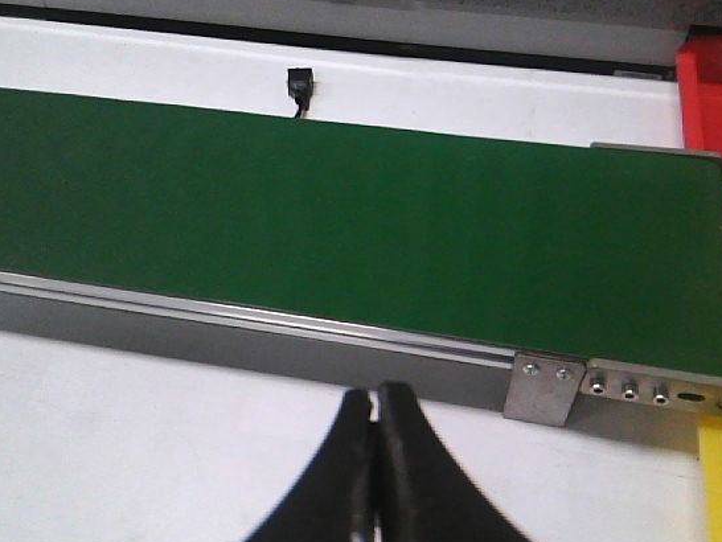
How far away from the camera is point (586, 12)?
49.2 centimetres

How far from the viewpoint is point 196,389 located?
1.280ft

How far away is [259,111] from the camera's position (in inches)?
21.24

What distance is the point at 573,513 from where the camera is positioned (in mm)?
333

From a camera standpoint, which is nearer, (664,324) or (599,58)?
(664,324)

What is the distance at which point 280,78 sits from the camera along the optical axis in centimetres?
56.4

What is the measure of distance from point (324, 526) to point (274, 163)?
34.6 cm

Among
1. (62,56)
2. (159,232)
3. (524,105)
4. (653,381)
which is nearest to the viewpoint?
(653,381)

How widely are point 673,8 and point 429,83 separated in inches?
7.47

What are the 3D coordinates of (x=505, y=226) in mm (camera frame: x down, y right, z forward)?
(-25, 80, 359)

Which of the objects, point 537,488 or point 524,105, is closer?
point 537,488

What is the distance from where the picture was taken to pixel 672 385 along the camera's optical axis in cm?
30.0

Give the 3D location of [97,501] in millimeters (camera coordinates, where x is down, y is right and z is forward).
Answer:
(122, -140, 354)

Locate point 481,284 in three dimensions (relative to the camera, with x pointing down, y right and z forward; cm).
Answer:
(0.7, 6.3, 33.7)

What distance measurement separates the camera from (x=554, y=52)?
1.767 feet

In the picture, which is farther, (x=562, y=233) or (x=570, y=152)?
(x=570, y=152)

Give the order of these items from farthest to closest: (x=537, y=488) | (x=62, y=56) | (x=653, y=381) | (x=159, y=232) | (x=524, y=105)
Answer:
(x=62, y=56) > (x=524, y=105) > (x=159, y=232) > (x=537, y=488) > (x=653, y=381)

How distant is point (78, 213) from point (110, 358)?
0.091 meters

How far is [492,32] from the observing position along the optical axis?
536 mm

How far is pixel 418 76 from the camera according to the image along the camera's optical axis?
55.4cm

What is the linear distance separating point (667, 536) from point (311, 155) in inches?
11.16

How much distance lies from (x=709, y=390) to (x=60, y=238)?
0.347 metres

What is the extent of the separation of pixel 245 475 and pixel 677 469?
0.228 metres
